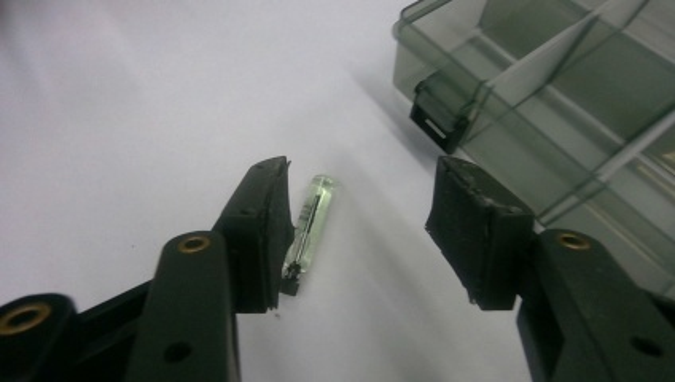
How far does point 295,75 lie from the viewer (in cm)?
18.4

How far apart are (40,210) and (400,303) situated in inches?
6.48

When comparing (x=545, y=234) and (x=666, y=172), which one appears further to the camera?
(x=666, y=172)

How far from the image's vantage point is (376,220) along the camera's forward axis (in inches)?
5.86

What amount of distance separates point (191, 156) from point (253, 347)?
0.092 meters

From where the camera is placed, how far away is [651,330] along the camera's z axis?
51 mm

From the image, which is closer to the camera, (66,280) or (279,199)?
(279,199)

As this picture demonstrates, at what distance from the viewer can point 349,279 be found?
0.139 m

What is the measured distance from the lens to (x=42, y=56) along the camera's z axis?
196 mm

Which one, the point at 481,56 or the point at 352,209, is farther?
the point at 481,56

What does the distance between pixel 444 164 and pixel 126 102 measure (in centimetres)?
16.9

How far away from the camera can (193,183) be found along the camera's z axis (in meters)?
0.159

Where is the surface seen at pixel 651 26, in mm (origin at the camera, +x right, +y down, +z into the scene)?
(167, -87, 183)

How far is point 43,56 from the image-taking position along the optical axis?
7.72 inches

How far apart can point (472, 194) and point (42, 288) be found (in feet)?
0.555

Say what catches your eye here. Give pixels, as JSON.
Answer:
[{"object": "small glass tube", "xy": [309, 222]}]

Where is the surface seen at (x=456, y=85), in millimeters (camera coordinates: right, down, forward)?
(45, -40, 130)

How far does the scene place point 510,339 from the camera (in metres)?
0.127
